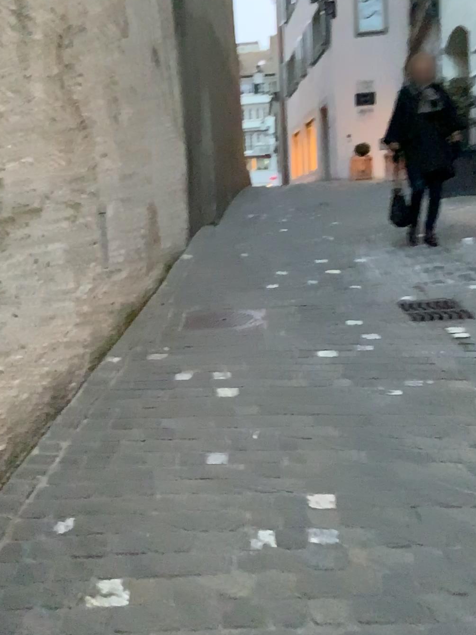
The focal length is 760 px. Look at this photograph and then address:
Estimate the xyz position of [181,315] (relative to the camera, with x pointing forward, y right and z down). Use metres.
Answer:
(4.80, -0.36, -0.02)

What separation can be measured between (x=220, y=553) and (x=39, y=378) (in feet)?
3.92

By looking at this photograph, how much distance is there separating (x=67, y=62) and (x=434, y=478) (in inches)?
98.2

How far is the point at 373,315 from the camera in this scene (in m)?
4.58

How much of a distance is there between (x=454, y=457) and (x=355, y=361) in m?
1.11

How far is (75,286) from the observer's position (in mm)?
3561

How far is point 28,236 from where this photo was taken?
2.94 metres

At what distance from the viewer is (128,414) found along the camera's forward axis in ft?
10.4

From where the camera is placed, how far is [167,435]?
9.70 ft

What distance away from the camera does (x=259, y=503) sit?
243cm

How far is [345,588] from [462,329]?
8.27 feet

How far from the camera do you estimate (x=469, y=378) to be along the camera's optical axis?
3.49 meters

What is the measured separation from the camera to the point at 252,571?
2070 millimetres

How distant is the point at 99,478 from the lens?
8.55ft

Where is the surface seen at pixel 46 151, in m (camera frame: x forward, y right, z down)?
(3.18, -0.81, -0.70)

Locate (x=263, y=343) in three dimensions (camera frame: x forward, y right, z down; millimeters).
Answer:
(4109, 137, 140)
